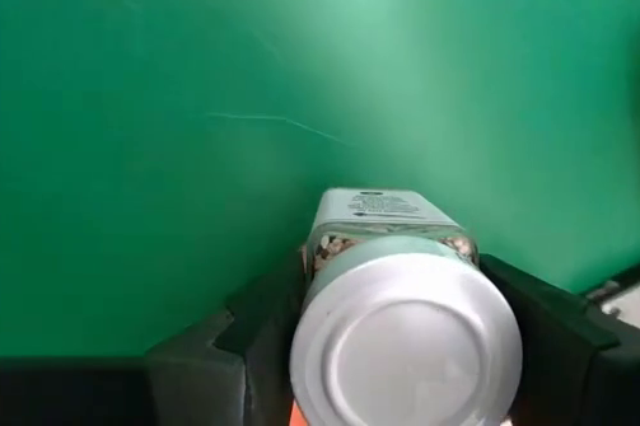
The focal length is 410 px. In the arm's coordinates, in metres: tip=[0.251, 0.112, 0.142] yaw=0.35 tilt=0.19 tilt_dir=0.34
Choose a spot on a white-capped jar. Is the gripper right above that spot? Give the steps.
White-capped jar: at (401, 337)
Going straight down, the gripper lands at: (393, 269)
Offset right in the picture ≈ -0.009 m
Offset up in the picture ≈ 0.007 m, ignoring height (the point only appears below the landing spot because of the viewpoint)
Picture right, in the arm's axes = (cos(yaw), sin(yaw)) = (cos(0.35), sin(0.35)) = (0.939, 0.343)
Picture up, in the arm's axes = (-sin(yaw), cos(yaw)) = (-0.343, 0.939)
Move = offset right × picture right + offset up × picture up = -0.009 × (0.939, 0.343) + 0.007 × (-0.343, 0.939) = (-0.011, 0.003) m
New position = tip + move = (0.251, 0.112) + (-0.011, 0.003) = (0.240, 0.115) m
Distance to move = √((-0.011)² + 0.003²) = 0.011 m
Lined up (within 0.02 m)? 0.011 < 0.02, so yes
